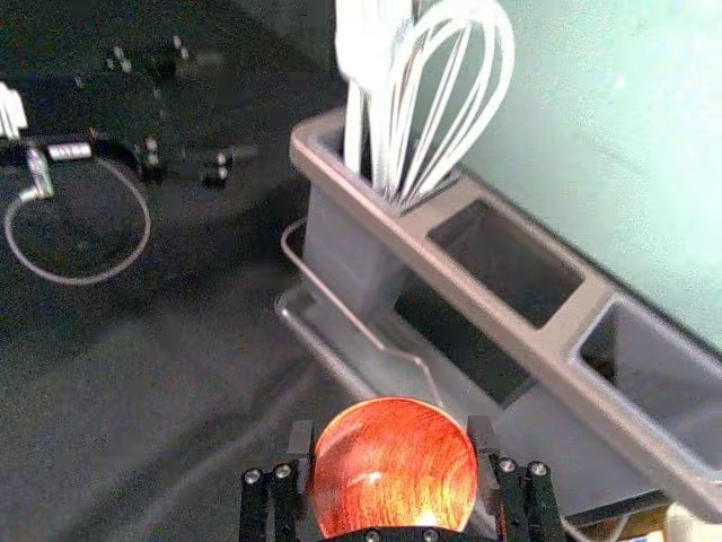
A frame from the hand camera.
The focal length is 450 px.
Depth estimate for the spot at (x=41, y=259), please. Maybe 32.7 centimeters.
what is distance of the spot at (x=583, y=460) to the camera About 19.1 centimeters.
Give me the range from the camera to the spot at (x=411, y=189). Around 21.1 centimeters.
Could you work out the distance between the spot at (x=411, y=189) and the spot at (x=176, y=424)? Approximately 20.7 centimeters.
Estimate depth: the spot at (x=176, y=424). Somewhere near 28.0 centimeters.
